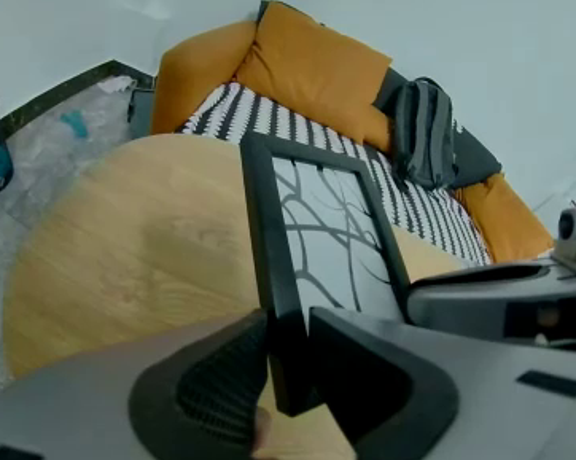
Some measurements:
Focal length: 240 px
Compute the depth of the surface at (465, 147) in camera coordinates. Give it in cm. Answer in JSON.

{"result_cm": 97.3}

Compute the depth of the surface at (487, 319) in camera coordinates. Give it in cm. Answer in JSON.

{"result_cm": 9.6}

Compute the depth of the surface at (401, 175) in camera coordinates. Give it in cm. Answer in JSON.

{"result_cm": 80.7}

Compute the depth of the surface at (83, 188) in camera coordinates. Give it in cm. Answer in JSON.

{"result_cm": 24.7}

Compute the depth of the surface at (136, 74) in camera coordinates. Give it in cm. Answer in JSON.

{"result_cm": 88.4}

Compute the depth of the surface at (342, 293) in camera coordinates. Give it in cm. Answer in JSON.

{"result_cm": 12.7}

